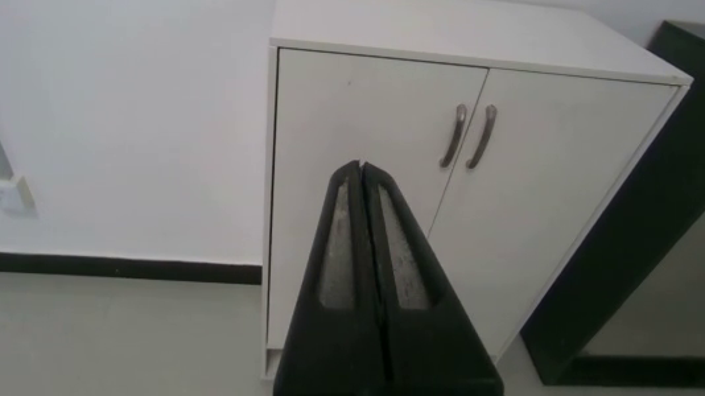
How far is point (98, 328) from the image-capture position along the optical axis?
92.9 cm

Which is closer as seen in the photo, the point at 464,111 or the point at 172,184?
the point at 464,111

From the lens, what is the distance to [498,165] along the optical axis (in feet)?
1.878

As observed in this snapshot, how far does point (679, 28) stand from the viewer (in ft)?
2.349

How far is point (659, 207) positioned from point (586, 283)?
21.4 cm

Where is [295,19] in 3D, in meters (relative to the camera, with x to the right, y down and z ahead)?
(-0.066, -0.203, 0.483)

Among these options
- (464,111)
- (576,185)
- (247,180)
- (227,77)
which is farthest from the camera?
(247,180)

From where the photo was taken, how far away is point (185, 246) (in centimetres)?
98.3

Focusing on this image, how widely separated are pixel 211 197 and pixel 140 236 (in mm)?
213

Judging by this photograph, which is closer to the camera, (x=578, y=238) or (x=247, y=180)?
(x=578, y=238)

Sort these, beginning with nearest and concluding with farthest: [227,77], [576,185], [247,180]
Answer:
[576,185]
[227,77]
[247,180]

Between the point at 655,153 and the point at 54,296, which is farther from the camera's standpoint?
the point at 54,296

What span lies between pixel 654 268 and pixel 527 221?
0.902ft

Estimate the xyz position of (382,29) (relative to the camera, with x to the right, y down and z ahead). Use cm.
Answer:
(3.3, -19.3, 49.6)

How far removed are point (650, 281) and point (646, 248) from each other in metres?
0.065

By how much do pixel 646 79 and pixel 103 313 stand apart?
1.089 metres

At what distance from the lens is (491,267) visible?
709mm

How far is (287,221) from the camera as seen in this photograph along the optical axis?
0.590m

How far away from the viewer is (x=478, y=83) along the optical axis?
49.3 cm

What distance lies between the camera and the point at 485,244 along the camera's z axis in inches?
26.53

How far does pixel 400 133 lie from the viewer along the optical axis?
52.4cm

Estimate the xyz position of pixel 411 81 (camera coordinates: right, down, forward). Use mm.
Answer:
(64, -129, 480)

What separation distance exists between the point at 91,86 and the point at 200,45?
8.37 inches
